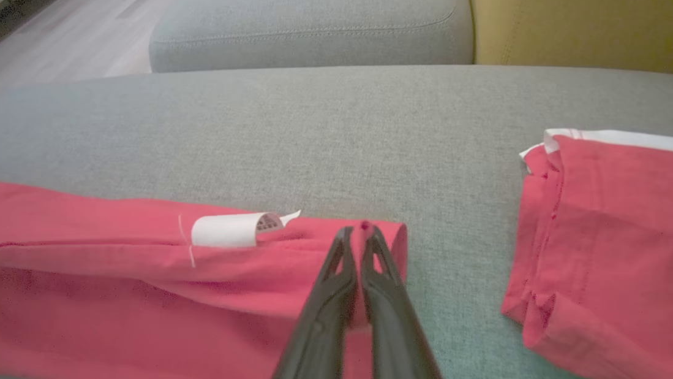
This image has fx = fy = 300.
Query: When you look at this photo, can you tell me which of the two, point (484, 229) or point (648, 298), is positioned farther away from the camera that took it? Answer in a sentence.
Result: Point (484, 229) sits farther back.
Query: how far the yellow cushion at (605, 9) from point (619, 47)
Roughly is fine. Tell me briefly.
Result: About 54 mm.
